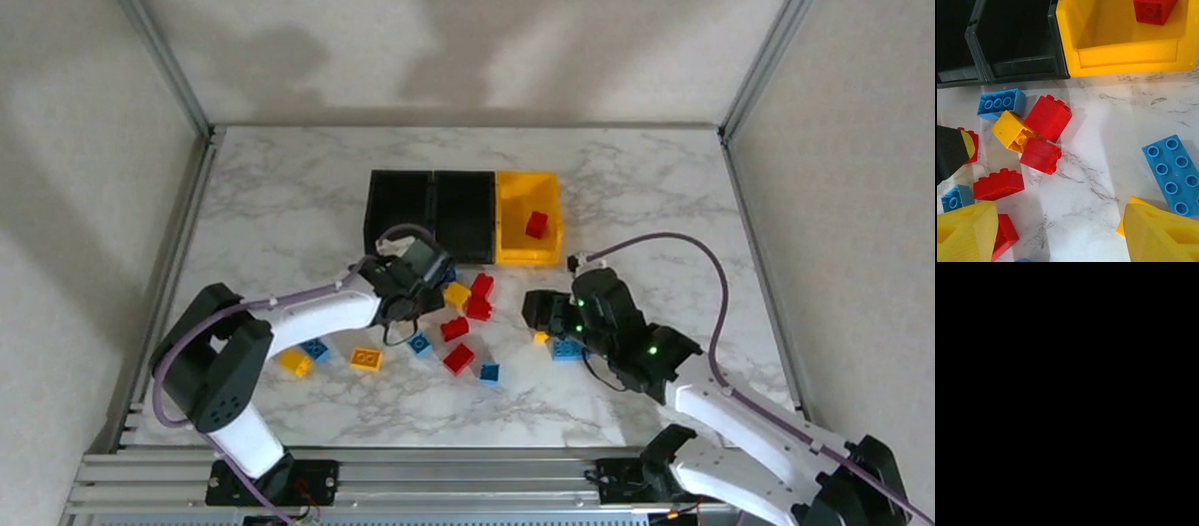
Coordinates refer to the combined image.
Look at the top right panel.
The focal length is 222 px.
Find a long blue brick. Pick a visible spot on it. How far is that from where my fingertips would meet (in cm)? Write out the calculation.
Where the fingertips would meet: at (1060, 214), depth ≈ 9.3 cm
Long blue brick: at (1178, 174), depth ≈ 17.6 cm
Ahead = object depth − fingertip depth = 17.6 − 9.3 = 8.3 cm
Right of the fingertips ≈ 9.5 cm
Down from the fingertips ≈ 0.1 cm
Straight-line distance = √(ahead² + right² + down²) = √(8.3² + 9.5² + 0.1²) = 12.6 cm
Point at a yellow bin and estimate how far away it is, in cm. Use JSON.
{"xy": [1127, 53], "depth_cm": 20.8}
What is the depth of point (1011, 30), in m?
0.322
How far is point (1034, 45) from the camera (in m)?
0.322
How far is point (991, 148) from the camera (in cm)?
30.0
